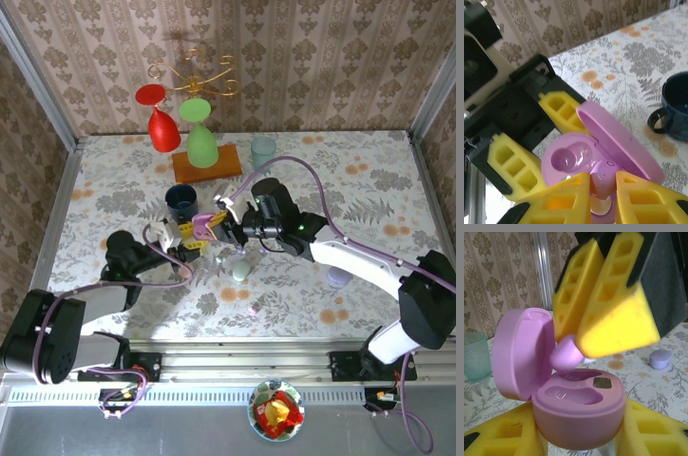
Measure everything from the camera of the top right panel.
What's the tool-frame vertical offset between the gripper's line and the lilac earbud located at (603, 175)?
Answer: For the arm to point straight at the lilac earbud located at (603, 175), its up/down shift in the gripper's own frame is 0.3 inches up.
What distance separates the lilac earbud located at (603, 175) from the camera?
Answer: The z-distance from the camera to the lilac earbud located at (603, 175) is 3.4 inches.
